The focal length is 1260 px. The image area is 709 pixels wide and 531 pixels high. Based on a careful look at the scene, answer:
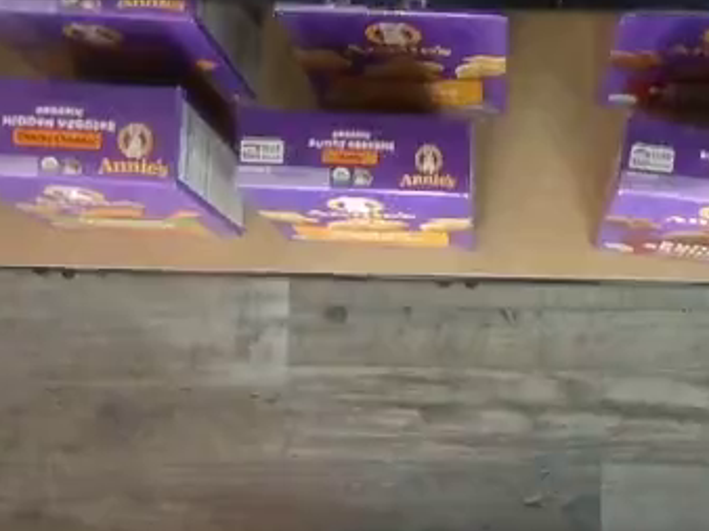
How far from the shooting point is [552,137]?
92.9cm

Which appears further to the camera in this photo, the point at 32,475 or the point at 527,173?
the point at 32,475

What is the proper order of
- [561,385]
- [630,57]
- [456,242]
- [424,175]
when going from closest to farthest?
[424,175], [630,57], [456,242], [561,385]

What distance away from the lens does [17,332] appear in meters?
1.024

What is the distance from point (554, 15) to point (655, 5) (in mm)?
627

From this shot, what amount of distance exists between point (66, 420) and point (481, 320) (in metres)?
0.332

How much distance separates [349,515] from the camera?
0.971 m

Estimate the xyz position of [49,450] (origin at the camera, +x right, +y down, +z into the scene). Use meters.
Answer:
(-0.235, 0.144, 1.007)

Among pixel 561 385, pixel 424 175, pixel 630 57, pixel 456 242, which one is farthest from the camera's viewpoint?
pixel 561 385

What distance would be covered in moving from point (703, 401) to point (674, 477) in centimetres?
6.3

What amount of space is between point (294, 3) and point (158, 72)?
1.777 ft

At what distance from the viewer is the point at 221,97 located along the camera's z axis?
3.020ft

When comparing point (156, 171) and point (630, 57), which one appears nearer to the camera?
point (156, 171)

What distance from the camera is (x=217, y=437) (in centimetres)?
99.3

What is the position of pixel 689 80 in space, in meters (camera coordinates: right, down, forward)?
(0.225, -0.125, 0.844)

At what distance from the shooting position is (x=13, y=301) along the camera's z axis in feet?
3.373

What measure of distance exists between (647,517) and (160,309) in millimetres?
412

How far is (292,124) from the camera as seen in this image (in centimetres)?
74.6

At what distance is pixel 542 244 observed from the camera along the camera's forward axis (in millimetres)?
920

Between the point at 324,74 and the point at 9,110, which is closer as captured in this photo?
the point at 9,110

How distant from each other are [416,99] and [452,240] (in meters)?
0.105

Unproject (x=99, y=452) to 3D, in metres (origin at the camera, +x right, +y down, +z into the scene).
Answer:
(-0.196, 0.145, 1.002)

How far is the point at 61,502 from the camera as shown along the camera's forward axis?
999 mm
